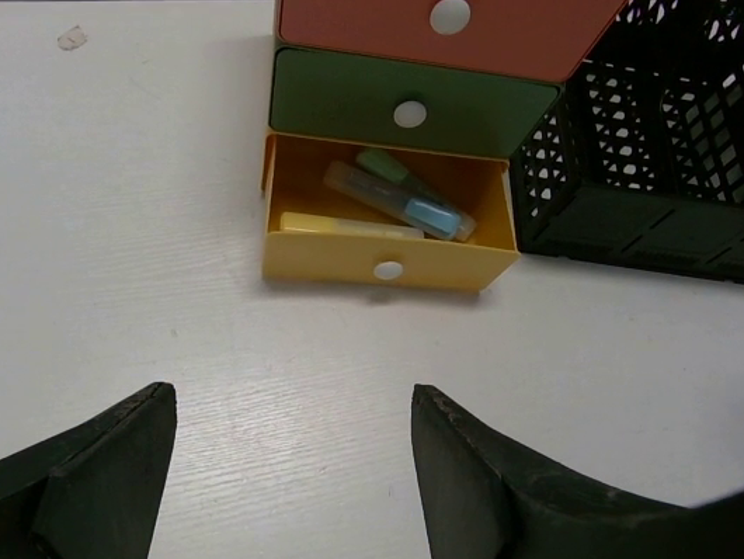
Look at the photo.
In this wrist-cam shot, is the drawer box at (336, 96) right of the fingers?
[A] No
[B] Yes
B
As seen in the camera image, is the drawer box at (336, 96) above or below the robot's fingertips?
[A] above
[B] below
A
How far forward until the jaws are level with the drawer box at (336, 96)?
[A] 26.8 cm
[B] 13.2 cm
A
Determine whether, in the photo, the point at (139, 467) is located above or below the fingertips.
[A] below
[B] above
A
